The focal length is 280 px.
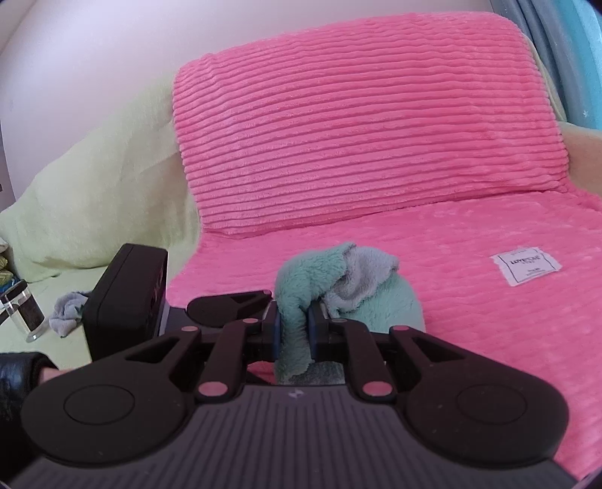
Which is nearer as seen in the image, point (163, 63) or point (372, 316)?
point (372, 316)

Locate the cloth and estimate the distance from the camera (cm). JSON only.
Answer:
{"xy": [301, 290], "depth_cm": 12.7}

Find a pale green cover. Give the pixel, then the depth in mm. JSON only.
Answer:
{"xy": [105, 188], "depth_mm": 692}

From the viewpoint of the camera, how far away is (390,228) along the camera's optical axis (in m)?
0.466

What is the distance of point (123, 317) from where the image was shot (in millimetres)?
112

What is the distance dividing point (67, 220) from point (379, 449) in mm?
1121

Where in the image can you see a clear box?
[21,310]

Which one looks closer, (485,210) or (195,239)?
(485,210)

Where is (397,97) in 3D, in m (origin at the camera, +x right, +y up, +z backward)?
(0.193, 0.275, -0.458)

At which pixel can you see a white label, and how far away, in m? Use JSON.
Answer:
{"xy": [527, 265], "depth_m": 0.259}

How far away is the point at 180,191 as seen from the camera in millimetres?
667

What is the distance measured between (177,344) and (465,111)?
58.6 centimetres

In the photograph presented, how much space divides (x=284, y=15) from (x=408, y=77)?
18.13 inches

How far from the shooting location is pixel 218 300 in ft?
0.821

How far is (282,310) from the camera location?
0.124 meters

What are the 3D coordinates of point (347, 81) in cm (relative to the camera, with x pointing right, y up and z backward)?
(9.8, 30.9, -47.0)

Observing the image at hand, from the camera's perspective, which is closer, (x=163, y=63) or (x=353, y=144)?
(x=353, y=144)

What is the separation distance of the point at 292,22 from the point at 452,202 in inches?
25.80

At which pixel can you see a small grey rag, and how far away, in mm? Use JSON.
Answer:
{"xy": [70, 312], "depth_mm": 434}

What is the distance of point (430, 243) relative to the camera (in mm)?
386

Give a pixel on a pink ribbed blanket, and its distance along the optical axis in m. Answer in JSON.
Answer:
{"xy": [376, 113], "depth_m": 0.473}

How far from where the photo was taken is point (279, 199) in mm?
567

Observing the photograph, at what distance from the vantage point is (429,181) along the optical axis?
19.23 inches
